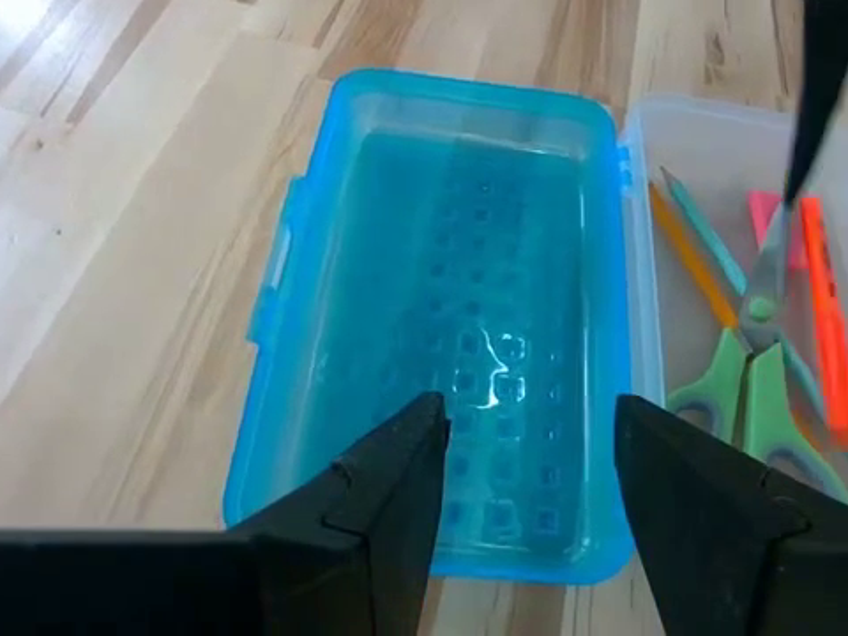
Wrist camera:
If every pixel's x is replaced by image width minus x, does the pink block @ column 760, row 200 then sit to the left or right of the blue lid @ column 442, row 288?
Left.
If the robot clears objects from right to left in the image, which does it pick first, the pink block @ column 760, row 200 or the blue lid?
The pink block.
